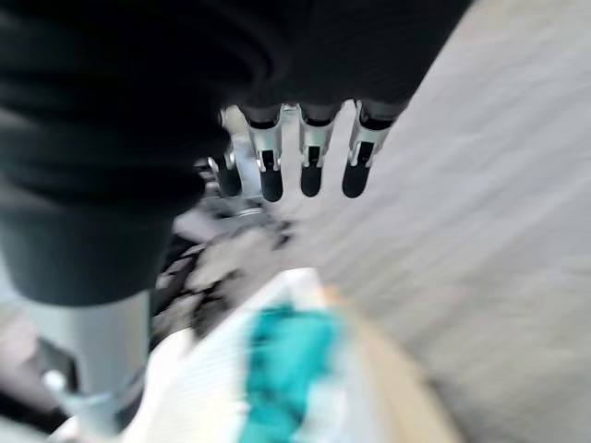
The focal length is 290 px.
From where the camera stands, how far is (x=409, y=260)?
0.767 metres

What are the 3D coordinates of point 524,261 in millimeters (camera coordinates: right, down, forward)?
(496, 53, 595)

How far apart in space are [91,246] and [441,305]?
28.63 inches

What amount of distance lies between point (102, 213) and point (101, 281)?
0.017 m

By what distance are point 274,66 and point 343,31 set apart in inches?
0.68

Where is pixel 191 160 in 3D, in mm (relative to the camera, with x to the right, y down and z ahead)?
(-21, -17, 67)

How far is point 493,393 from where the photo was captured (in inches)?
20.18

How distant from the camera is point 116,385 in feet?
0.269

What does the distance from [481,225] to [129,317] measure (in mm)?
811

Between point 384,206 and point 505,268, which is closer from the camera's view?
point 505,268

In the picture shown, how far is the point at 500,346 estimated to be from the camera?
542mm

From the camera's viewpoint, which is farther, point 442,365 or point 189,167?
point 442,365

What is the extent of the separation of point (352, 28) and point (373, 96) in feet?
0.088

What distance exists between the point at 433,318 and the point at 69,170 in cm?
72.7

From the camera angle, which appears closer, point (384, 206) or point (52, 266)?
point (52, 266)

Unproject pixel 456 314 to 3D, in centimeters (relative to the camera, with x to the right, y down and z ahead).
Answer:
(37.1, 16.7, 62.1)

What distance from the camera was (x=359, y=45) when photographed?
0.234 feet

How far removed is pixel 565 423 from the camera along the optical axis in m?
0.433

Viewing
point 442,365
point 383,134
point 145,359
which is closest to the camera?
point 145,359

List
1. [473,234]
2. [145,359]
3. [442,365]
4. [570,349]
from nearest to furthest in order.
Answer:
1. [145,359]
2. [570,349]
3. [442,365]
4. [473,234]

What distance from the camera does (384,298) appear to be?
0.749m

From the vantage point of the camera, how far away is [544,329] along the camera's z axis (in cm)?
51.5

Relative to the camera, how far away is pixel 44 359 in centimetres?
7.5
